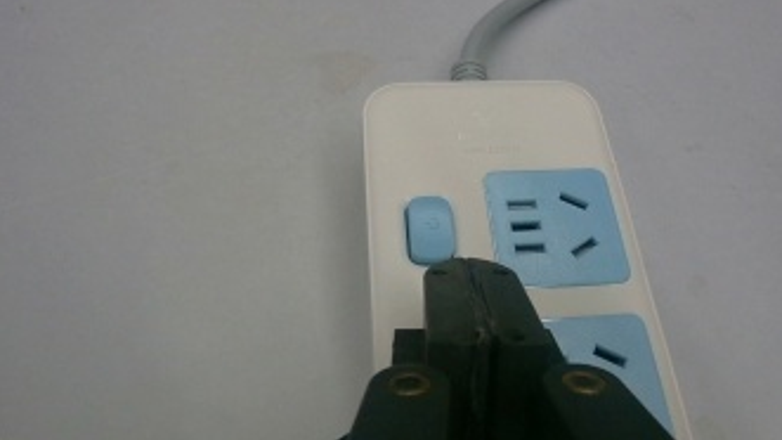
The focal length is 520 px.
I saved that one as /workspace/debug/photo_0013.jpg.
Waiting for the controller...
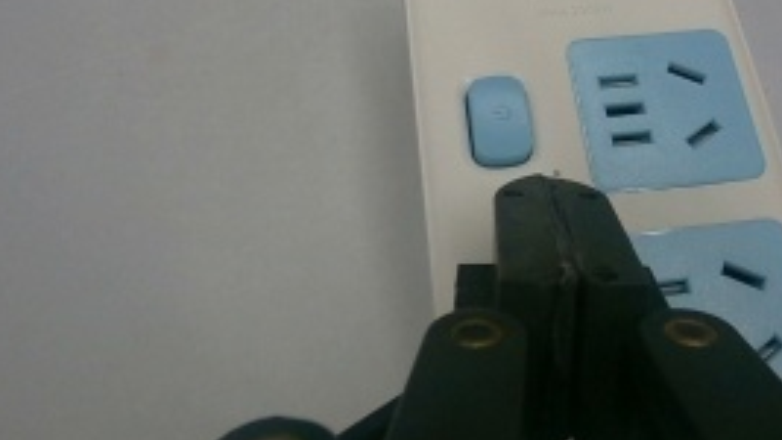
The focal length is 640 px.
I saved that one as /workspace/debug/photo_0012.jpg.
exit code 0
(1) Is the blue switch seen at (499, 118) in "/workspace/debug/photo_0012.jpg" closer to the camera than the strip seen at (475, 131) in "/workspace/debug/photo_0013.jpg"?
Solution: Yes
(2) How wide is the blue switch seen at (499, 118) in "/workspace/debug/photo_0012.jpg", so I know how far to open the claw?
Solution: 1.2 centimetres
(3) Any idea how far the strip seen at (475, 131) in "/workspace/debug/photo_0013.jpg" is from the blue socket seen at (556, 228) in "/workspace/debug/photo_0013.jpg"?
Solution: 3.6 centimetres
